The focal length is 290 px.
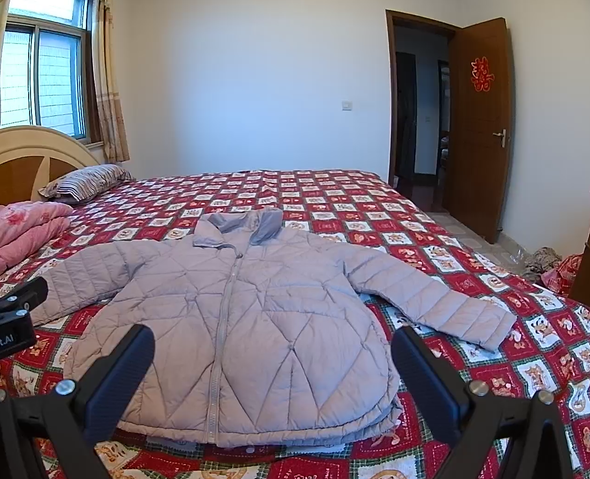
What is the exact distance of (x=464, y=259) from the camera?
2.074 ft

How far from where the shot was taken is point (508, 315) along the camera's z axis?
14.93 inches

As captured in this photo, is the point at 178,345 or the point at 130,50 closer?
the point at 178,345

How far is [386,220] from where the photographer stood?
2.838 feet

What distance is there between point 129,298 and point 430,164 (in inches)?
179.00

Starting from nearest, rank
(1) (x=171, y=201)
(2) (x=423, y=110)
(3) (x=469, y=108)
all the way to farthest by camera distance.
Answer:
(1) (x=171, y=201)
(3) (x=469, y=108)
(2) (x=423, y=110)

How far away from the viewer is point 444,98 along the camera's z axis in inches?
140.16

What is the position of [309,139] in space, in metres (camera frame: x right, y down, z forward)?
(0.132, -0.858, 2.317)

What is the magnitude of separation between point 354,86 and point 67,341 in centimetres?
251.8

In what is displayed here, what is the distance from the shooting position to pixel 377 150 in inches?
94.41

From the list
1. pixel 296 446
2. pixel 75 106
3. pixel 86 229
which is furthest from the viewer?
pixel 75 106

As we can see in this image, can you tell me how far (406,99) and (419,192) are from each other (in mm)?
1385

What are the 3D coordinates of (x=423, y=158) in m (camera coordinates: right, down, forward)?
(2.028, -1.267, 3.993)

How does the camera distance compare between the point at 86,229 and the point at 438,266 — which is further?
the point at 86,229

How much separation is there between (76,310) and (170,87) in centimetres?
218.8

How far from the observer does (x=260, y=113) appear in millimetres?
2192

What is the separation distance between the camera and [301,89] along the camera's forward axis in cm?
214.2

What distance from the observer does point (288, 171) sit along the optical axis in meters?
1.613

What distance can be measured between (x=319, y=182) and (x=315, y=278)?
94.5cm

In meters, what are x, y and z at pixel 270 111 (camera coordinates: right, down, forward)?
(-0.185, -1.070, 2.195)

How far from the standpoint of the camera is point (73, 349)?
312 millimetres

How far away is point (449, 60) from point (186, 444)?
3.235 metres

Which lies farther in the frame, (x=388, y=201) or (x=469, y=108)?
(x=469, y=108)
